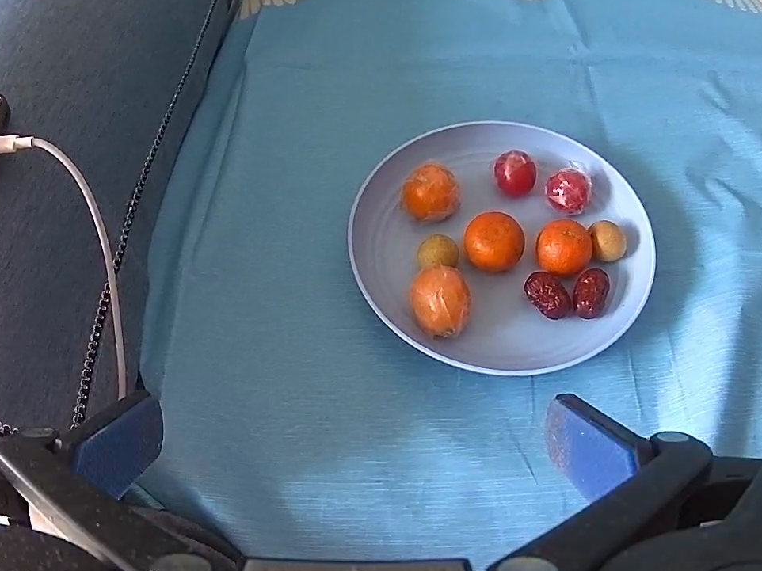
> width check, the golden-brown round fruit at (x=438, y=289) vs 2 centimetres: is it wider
Yes
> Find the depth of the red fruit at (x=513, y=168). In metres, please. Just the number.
0.389
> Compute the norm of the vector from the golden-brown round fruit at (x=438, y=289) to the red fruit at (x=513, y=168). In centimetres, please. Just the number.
11.5
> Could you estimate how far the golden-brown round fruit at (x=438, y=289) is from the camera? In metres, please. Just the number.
0.330
